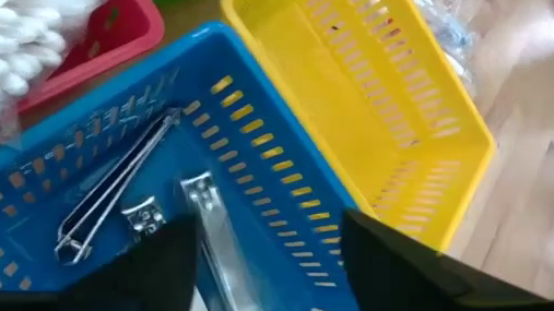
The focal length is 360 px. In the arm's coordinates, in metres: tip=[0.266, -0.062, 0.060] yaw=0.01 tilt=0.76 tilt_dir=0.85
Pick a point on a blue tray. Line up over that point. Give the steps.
Blue tray: at (13, 187)
Spot straight below the gripper: (183, 222)
Gap right in the image ≈ -0.068 m
Gap up in the image ≈ 0.009 m
Image right, in the arm's axes = (cos(yaw), sin(yaw)) = (cos(0.01), sin(0.01)) = (1.000, 0.010)
Image up, in the arm's axes = (-sin(yaw), cos(yaw)) = (-0.010, 1.000)
Move = gap right · image right + gap up · image up = -0.068 · (1.000, 0.010) + 0.009 · (-0.010, 1.000) = (-0.068, 0.008) m
New position = tip + move = (0.266, -0.062) + (-0.068, 0.008) = (0.198, -0.054) m
Distance to move = √((-0.068)² + 0.008²) = 0.068 m
Already lined up (within 0.02 m)? 0.068 ≥ 0.02, so no
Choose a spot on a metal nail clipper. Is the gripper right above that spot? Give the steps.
Metal nail clipper: at (215, 248)
Spot straight below the gripper: (183, 222)
Gap right in the image ≈ 0.014 m
Gap up in the image ≈ -0.012 m
Image right, in the arm's axes = (cos(yaw), sin(yaw)) = (cos(0.01), sin(0.01)) = (1.000, 0.010)
Image up, in the arm's axes = (-sin(yaw), cos(yaw)) = (-0.010, 1.000)
Move = gap right · image right + gap up · image up = 0.014 · (1.000, 0.010) + (-0.012) · (-0.010, 1.000) = (0.014, -0.012) m
New position = tip + move = (0.266, -0.062) + (0.014, -0.012) = (0.280, -0.074) m
Distance to move = √(0.014² + (-0.012)²) = 0.018 m
Lined up (within 0.02 m)? 0.018 < 0.02, so yes
